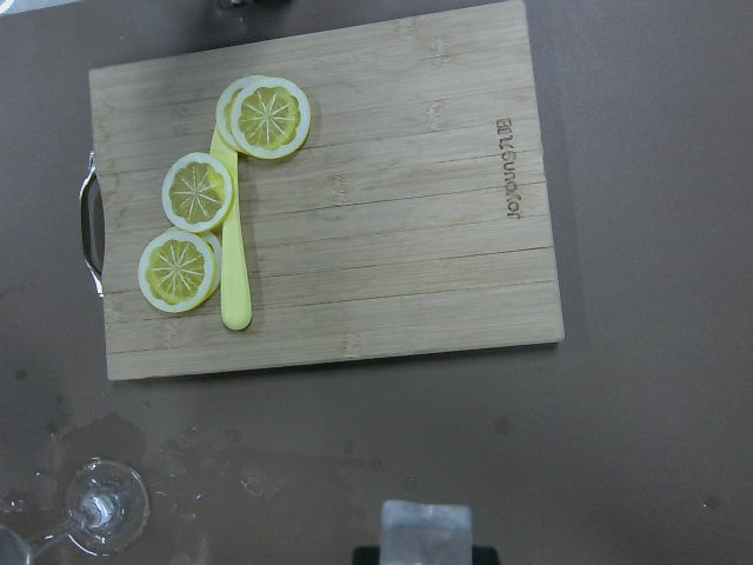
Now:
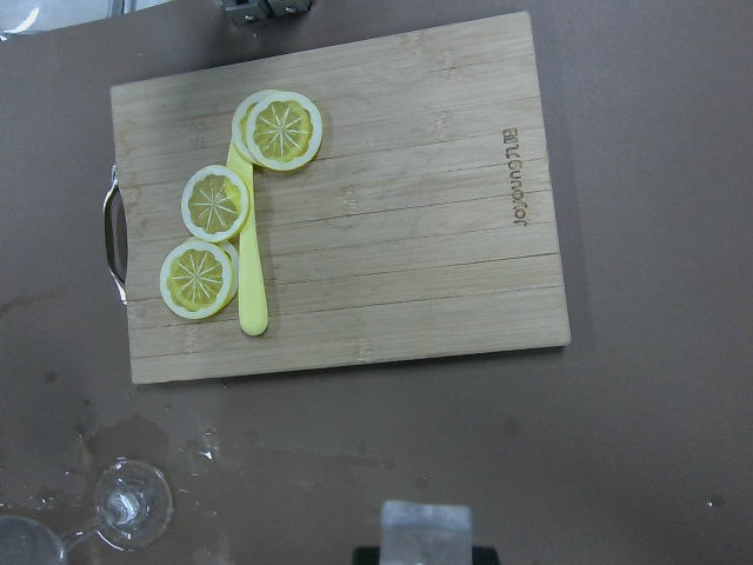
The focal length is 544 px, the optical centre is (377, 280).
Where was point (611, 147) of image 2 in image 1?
[606, 140]
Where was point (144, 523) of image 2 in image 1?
[118, 526]
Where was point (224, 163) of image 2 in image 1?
[207, 150]
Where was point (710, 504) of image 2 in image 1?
[704, 505]
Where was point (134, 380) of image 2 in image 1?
[110, 376]
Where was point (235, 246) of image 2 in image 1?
[218, 237]
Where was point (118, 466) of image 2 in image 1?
[92, 467]
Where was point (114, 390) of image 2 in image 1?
[89, 387]
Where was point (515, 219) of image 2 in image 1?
[509, 212]
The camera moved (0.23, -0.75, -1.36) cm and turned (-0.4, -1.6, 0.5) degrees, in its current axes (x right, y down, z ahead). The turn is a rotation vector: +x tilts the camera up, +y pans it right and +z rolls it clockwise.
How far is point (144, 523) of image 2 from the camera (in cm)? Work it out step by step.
Same point in image 1: (118, 526)
Lens distortion: small
With the camera's turn undone = (118, 526) rotated by (0.4, 1.6, -0.5) degrees = (139, 521)
Disparity in x = 139 - 144 = -5 px, too small to triangulate
Estimated depth ≈ 43.2 cm
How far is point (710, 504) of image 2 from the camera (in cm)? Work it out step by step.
Same point in image 1: (704, 505)
Lens distortion: small
With the camera's turn undone = (704, 505) rotated by (0.4, 1.6, -0.5) degrees = (726, 501)
Disparity in x = 726 - 710 = 16 px
Pixels from centre = 726 - 377 = 349 px
Depth = (focal length × move right - pixels from centre × move ahead) / disparity = (544 × 0.23 - 349 × (-1.36)) / 16 = (125.12 - (-474.64)) / 16 = 599.76 / 16 = 37.5 cm
